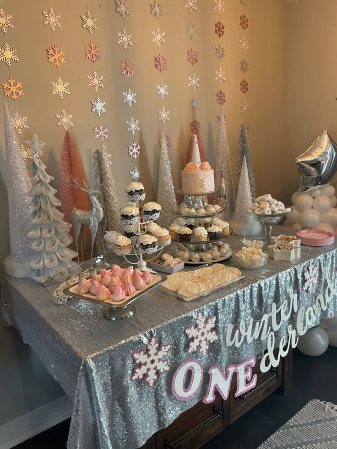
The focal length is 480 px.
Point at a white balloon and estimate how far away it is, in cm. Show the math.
Location: (314, 342)
Edges: (300, 350), (326, 333)
Size in pixels = √((326 - 300)² + (350 - 333)²) = 31 px
Real size ≈ 15.0 cm
Depth = focal length · real size / size in pixels = 480 · 15.0 / 31 = 232.3 cm
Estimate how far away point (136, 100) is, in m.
2.04
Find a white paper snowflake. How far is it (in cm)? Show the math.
Location: (150, 361)
Edges: (139, 380), (159, 343)
Size in pixels = √((159 - 139)² + (380 - 343)²) = 42 px
Real size ≈ 11.9 cm
Depth = focal length · real size / size in pixels = 480 · 11.9 / 42 = 136.0 cm
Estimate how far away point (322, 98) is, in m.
2.53
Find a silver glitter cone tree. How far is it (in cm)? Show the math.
Location: (17, 195)
Edges: (5, 101), (23, 262)
Size in pixels = √((23 - 5)² + (262 - 101)²) = 162 px
Real size ≈ 56.8 cm
Depth = focal length · real size / size in pixels = 480 · 56.8 / 162 = 168.3 cm
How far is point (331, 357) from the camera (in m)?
2.31
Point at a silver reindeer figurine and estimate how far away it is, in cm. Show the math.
Location: (84, 215)
Edges: (72, 175), (92, 258)
Size in pixels = √((92 - 72)² + (258 - 175)²) = 85 px
Real size ≈ 31.0 cm
Depth = focal length · real size / size in pixels = 480 · 31.0 / 85 = 175.1 cm
